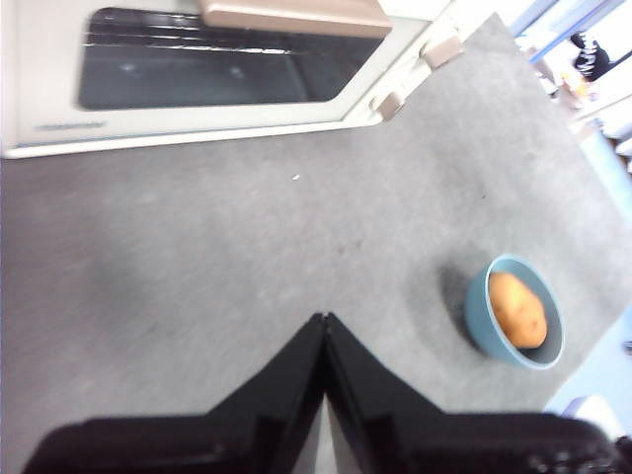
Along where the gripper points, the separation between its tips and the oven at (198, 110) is 25.4cm.
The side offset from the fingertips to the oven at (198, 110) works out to 9.7cm to the left.
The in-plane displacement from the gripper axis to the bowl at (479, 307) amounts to 15.7cm to the right and 15.5cm down.
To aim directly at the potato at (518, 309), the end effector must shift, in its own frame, down.
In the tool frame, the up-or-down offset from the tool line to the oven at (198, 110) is 4.2cm up.
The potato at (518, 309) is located 39.2cm from the end effector's fingertips.
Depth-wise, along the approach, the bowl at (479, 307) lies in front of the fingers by 29.6cm.
